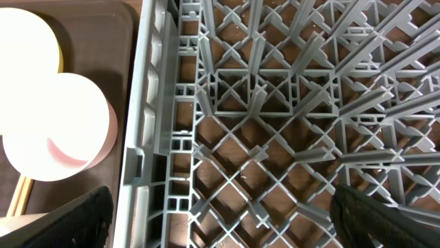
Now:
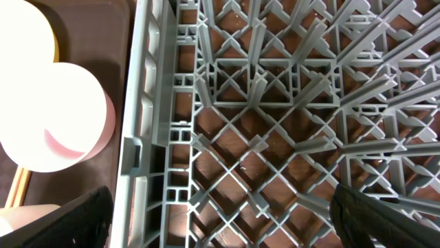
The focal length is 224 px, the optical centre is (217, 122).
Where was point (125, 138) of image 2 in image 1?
[128, 149]
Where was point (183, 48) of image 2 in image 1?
[185, 58]
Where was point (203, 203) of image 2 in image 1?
[204, 212]
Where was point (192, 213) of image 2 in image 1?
[193, 222]
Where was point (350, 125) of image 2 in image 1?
[349, 134]
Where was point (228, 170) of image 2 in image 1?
[229, 179]
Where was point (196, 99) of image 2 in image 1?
[198, 109]
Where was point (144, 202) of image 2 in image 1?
[146, 212]
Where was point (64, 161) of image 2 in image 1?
[67, 170]
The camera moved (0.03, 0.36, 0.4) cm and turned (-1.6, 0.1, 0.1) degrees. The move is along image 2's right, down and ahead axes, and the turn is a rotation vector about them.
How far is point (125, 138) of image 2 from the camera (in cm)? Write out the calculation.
Match in image 1: (128, 149)
Lens distortion: small
Without the rotation = (128, 149) rotated by (1.6, -0.1, -0.1) degrees = (128, 143)
Parallax in y = 143 - 138 = 5 px, too small to triangulate
Estimated depth: about 17.7 cm
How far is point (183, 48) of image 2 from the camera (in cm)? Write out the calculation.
Match in image 1: (185, 58)
Lens distortion: small
Without the rotation = (185, 58) rotated by (1.6, -0.1, -0.1) degrees = (184, 51)
Parallax in y = 51 - 48 = 3 px, too small to triangulate
Estimated depth: about 29.6 cm
